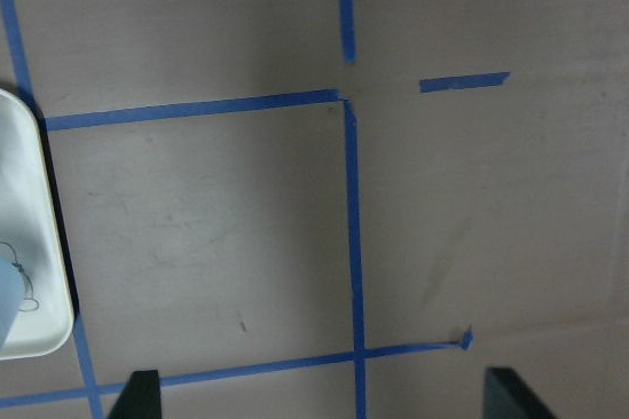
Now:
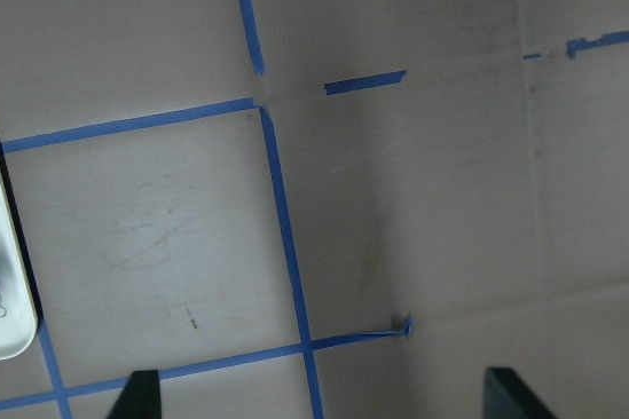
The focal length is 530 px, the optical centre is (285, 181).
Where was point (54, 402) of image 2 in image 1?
[85, 399]
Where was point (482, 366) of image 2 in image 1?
[534, 382]
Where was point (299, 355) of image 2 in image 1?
[350, 363]
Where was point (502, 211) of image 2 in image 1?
[582, 230]
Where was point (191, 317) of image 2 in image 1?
[242, 320]
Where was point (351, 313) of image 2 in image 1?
[410, 324]
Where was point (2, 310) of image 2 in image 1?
[35, 303]
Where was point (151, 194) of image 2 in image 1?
[212, 187]
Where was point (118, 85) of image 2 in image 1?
[186, 62]
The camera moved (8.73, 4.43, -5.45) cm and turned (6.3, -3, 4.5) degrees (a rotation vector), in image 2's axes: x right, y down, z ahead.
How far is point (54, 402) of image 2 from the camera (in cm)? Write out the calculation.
In image 1: (85, 399)
Lens distortion: small
Corrected for the turn = (85, 399) rotated by (-6.3, 3, -4.5) degrees = (127, 481)
Shift in y = 481 − 402 = 79 px
Pixels from centre = 481 − 181 = 300 px
Depth = (focal length × move down − pixels from centre × move ahead) ÷ shift = (530 × 4.43 − 300 × (-5.45)) ÷ 79 = (2347.9 − (-1635)) ÷ 79 = 3982.9 ÷ 79 = 50.4 cm
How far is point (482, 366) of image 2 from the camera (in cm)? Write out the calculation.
In image 1: (534, 382)
Lens distortion: small
Corrected for the turn = (534, 382) rotated by (-6.3, 3, -4.5) degrees = (601, 435)
Shift in x = 601 − 482 = 119 px
Pixels from centre = 601 − 285 = 316 px
Depth = (focal length × move right − pixels from centre × move ahead) ÷ shift = (530 × 8.73 − 316 × (-5.45)) ÷ 119 = (4626.9 − (-1722.2)) ÷ 119 = 6349.1 ÷ 119 = 53.4 cm
